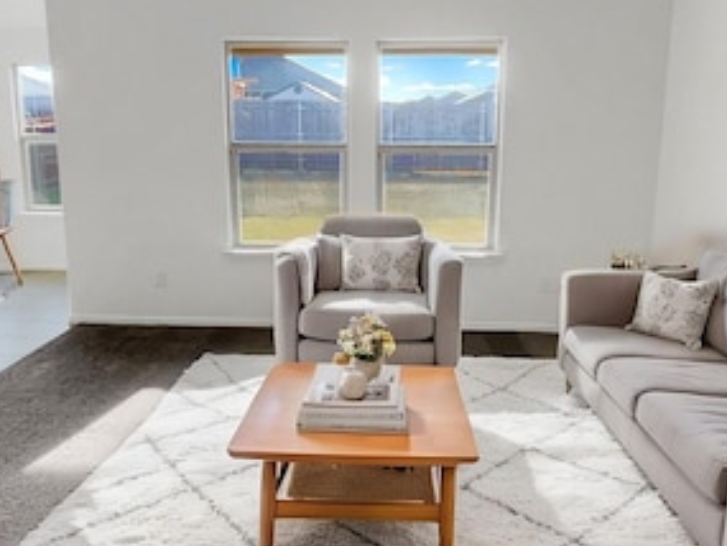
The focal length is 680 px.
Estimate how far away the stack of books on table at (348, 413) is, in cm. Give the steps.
Endpoints: (298, 410), (407, 411)
Physical size ≈ 38.0 cm
Size in pixels = √((407 - 298)² + (411 - 410)²) = 109 px
Depth = focal length · physical size / size in pixels = 680 · 38.0 / 109 = 237.1 cm
